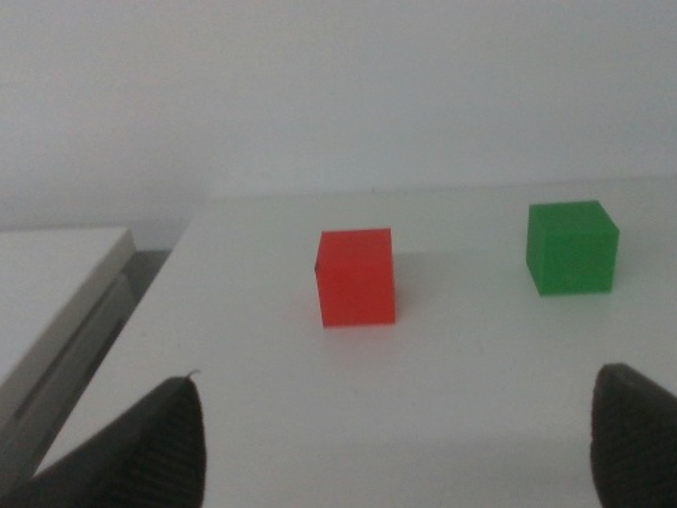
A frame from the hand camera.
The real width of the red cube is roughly 0.052 metres.
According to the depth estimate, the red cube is 0.425 metres from the camera.
